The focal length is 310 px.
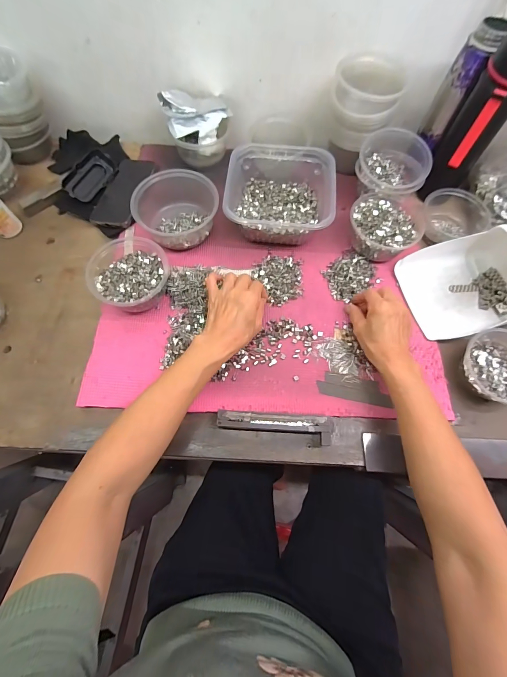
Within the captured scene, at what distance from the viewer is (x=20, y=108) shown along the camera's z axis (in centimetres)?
55.8

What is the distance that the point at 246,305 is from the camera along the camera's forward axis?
0.419 metres

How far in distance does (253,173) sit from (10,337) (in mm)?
485

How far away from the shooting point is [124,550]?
0.815 meters

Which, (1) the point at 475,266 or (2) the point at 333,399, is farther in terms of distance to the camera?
(1) the point at 475,266

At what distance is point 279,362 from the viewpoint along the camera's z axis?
458mm

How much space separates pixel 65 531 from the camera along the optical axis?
0.931 feet

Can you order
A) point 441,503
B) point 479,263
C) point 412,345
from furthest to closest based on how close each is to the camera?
point 479,263, point 412,345, point 441,503

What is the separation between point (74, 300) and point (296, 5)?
570mm

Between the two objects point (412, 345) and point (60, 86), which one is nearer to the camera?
point (412, 345)

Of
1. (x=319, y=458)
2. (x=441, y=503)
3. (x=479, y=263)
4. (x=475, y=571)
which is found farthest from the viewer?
(x=479, y=263)

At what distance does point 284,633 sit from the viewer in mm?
369

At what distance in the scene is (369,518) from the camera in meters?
0.507

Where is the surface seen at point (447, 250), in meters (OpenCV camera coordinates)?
(0.318, -0.144, 0.506)

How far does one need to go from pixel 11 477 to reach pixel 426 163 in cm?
116.0

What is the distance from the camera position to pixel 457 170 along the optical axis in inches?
20.58

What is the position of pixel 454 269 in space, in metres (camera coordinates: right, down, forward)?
(0.338, -0.115, 0.520)

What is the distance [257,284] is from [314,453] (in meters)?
0.250

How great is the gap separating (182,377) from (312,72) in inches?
22.49

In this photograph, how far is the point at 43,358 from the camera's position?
1.543 ft

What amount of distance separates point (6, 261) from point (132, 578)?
32.08 inches

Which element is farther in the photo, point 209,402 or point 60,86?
point 60,86

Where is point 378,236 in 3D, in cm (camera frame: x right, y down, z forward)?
(19.7, -16.0, 48.6)
